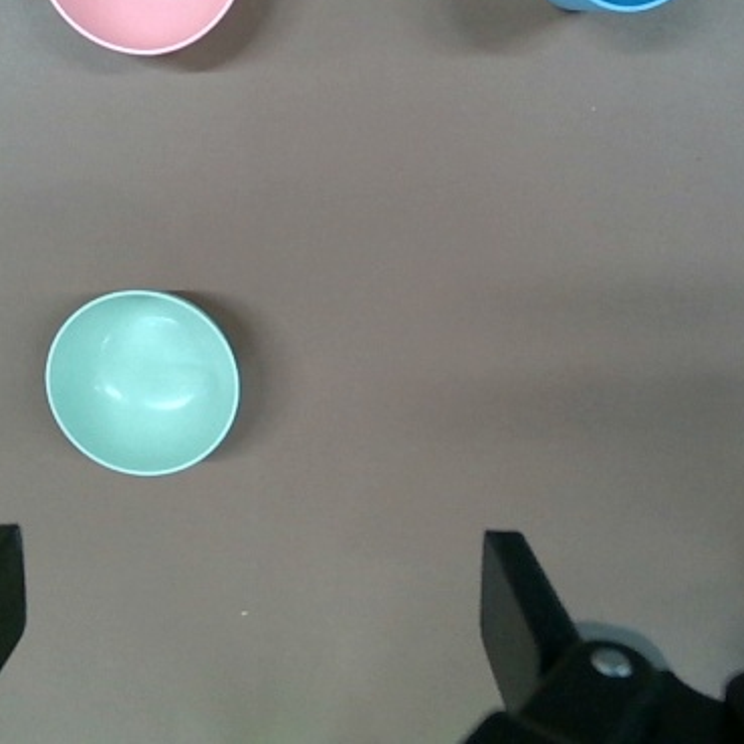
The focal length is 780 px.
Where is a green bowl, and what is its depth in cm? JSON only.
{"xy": [142, 372], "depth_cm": 58.9}
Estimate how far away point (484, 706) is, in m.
0.636
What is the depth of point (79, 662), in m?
0.640
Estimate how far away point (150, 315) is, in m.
0.576
